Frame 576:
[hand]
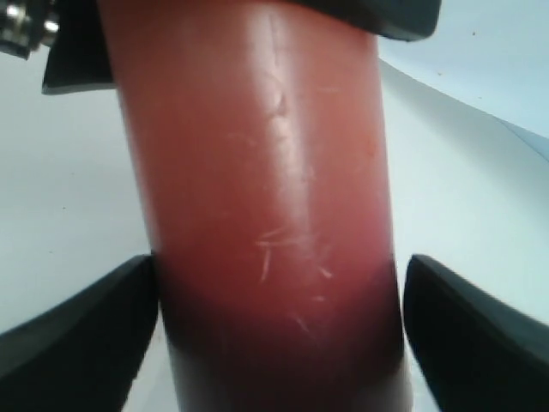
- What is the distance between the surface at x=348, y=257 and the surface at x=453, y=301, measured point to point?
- 2.4 centimeters
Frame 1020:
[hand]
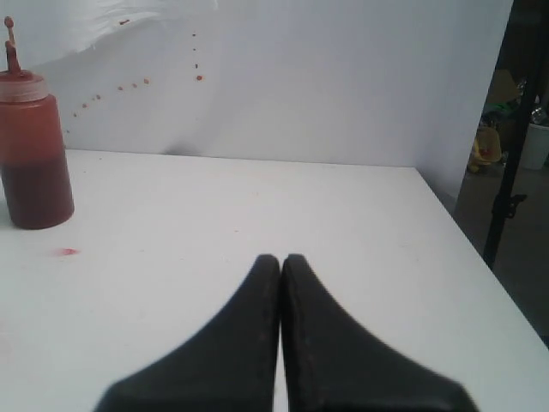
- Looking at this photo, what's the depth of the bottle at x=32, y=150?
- 46.7 centimeters
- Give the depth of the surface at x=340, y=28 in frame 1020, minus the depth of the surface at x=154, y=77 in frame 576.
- 54.7 centimeters
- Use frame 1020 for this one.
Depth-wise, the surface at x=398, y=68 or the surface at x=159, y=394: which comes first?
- The surface at x=159, y=394
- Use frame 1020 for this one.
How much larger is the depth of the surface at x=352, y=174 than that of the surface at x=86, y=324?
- 33.1 centimeters
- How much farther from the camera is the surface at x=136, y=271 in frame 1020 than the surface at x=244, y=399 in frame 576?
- 35.3 centimeters
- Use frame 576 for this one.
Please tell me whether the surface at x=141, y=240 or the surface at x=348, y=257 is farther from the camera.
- The surface at x=141, y=240
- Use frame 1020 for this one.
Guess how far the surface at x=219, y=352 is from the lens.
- 6.8 centimeters
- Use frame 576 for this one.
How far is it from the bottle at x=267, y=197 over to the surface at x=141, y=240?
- 27.8 centimeters
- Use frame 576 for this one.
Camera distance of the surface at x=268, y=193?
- 8.7 centimeters
